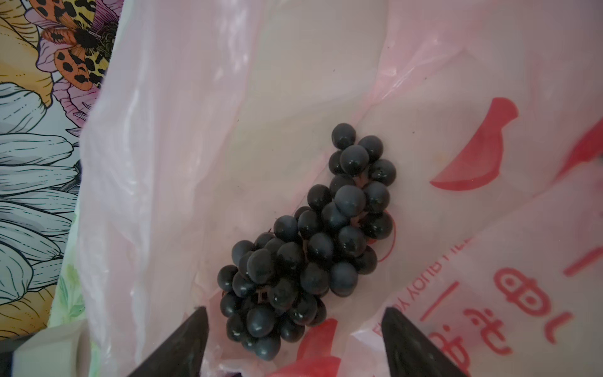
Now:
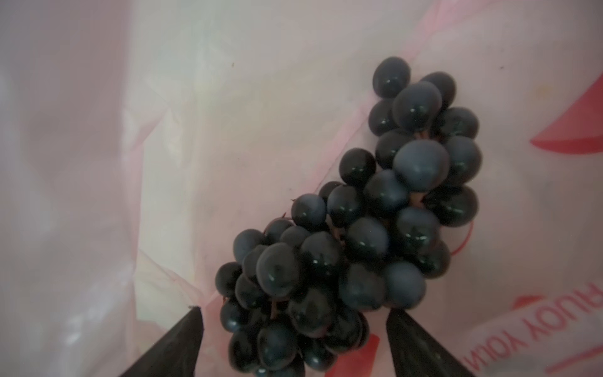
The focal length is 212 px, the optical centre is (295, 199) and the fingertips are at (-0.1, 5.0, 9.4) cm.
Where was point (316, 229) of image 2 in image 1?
[289, 240]
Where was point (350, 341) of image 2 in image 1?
[307, 314]
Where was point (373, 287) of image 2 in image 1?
[321, 278]
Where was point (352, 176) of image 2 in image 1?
[315, 204]
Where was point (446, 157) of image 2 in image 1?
[363, 196]
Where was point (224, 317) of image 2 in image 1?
[223, 306]
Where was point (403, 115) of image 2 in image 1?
[345, 165]
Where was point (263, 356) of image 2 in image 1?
[250, 328]
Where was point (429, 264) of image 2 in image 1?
[362, 264]
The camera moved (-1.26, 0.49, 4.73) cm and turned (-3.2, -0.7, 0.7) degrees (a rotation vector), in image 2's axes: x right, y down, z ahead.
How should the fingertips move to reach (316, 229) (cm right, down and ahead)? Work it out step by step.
Match in image 1: (289, 240)
Lens distortion: small
Without the rotation = (289, 240) rotated by (3.2, 0.7, -0.7) degrees = (292, 228)
Parallax in x = 292 - 316 = -24 px
Pixels from centre = 292 - 295 = -3 px
Depth = (focal length * move right - pixels from centre * move ahead) / parallax = (212 * (-1.26) - (-3) * 4.73) / (-24) = (-267.12 - (-14.19)) / (-24) = -252.93 / (-24) = 10.5 cm
Right of the camera = (x - centre x) * depth / focal length = (316 - 295) * 10.5 / 212 = 1.0 cm
Down from the camera = (y - centre y) * depth / focal length = (229 - 199) * 10.5 / 212 = 1.5 cm
Offset = (right, down, depth) - fingertips = (1.0, 1.5, 10.5) - (-0.1, 5.0, 9.4) = (1.1, -3.5, 1.1) cm
Would the fingertips close on that exact spot? no
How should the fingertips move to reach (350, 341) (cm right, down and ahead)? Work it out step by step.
Match in image 1: (307, 314)
Lens distortion: small
Without the rotation = (307, 314) rotated by (3.2, 0.7, -0.7) degrees = (311, 299)
Parallax in y = 299 - 341 = -42 px
Pixels from centre = 299 - 199 = 100 px
Depth = (focal length * move down - pixels from centre * move ahead) / parallax = (212 * 0.49 - 100 * 4.73) / (-42) = (103.88 - 473) / (-42) = -369.12 / (-42) = 8.8 cm
Right of the camera: about 2.3 cm
Down from the camera: about 5.5 cm
Offset = (right, down, depth) - fingertips = (2.3, 5.5, 8.8) - (-0.1, 5.0, 9.4) = (2.4, 0.5, -0.6) cm
Would the fingertips close on that exact spot? maybe
